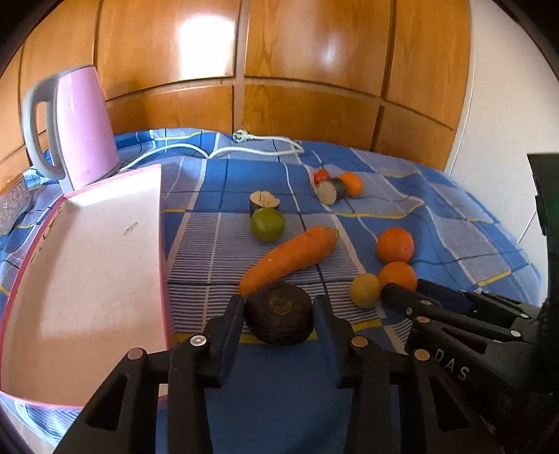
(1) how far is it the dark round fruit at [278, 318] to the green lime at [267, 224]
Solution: 0.098m.
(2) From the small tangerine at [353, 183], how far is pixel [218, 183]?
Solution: 0.195m.
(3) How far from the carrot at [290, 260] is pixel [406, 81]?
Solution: 0.637m.
